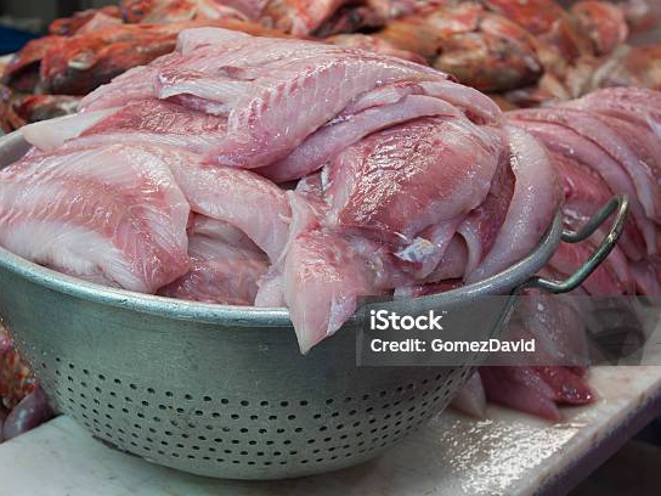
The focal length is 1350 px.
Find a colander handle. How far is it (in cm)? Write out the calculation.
Position in the image: (598, 252)
Edge pixels: (547, 291), (628, 201)
Apparent size = √((628 − 547)² + (291 − 201)²) = 121 px
Physical size ≈ 7.4 cm
Distance = focal length × physical size / apparent size = 1350 × 7.4 / 121 = 82.6 cm
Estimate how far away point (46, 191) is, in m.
0.81
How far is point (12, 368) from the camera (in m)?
1.01
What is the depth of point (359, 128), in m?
0.83
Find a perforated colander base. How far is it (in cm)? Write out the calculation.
Position in the image: (246, 423)
Edge pixels: (60, 409), (428, 420)
Apparent size = √((428 − 60)² + (420 − 409)²) = 368 px
Physical size ≈ 22.3 cm
Distance = focal length × physical size / apparent size = 1350 × 22.3 / 368 = 81.8 cm
